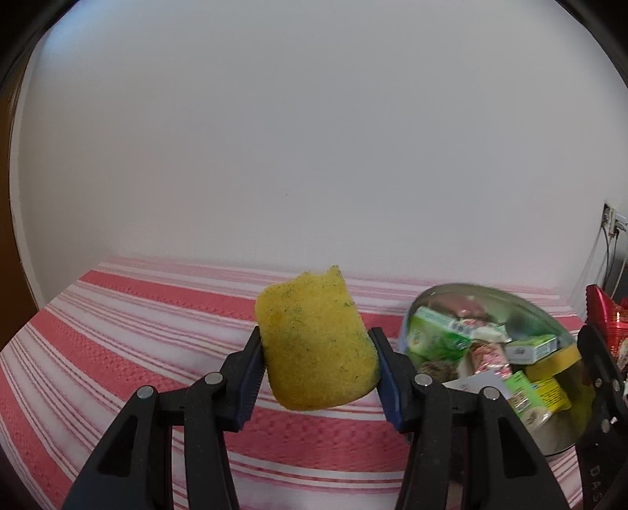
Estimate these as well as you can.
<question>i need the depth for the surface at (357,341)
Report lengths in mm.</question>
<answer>About 103 millimeters</answer>
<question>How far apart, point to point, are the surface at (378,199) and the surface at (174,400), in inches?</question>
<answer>About 15.1 inches</answer>
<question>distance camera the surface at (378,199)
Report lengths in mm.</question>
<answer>About 380 millimeters</answer>
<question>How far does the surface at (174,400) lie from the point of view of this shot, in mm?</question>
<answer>About 69 millimeters</answer>
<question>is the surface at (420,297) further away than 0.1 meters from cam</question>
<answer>Yes</answer>
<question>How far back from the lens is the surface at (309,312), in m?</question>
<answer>About 0.111 meters</answer>
